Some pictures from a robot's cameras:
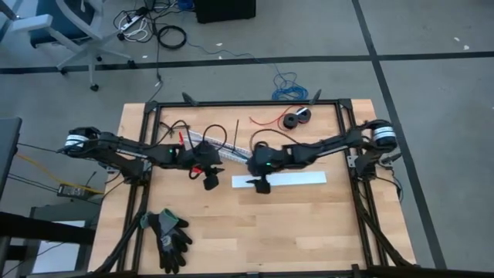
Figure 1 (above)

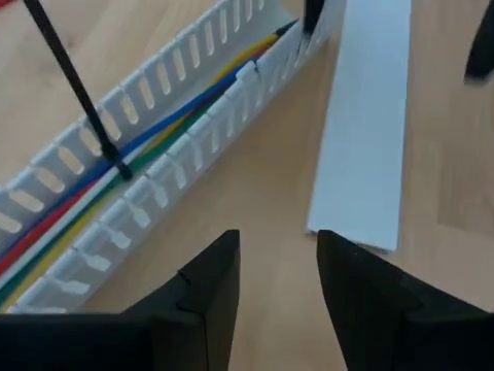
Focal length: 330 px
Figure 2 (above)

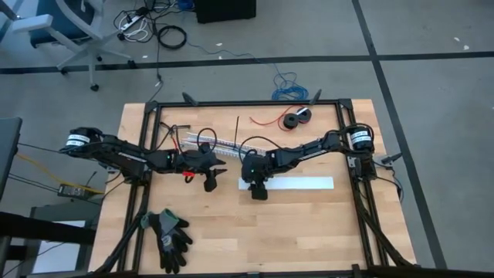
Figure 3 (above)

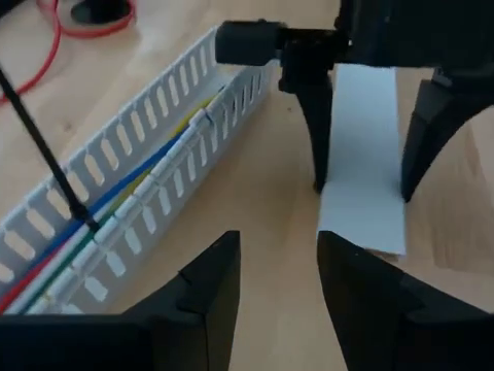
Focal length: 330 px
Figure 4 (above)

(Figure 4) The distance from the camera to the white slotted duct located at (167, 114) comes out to 0.247m.
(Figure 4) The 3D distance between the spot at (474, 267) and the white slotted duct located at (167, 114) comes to 0.224m.
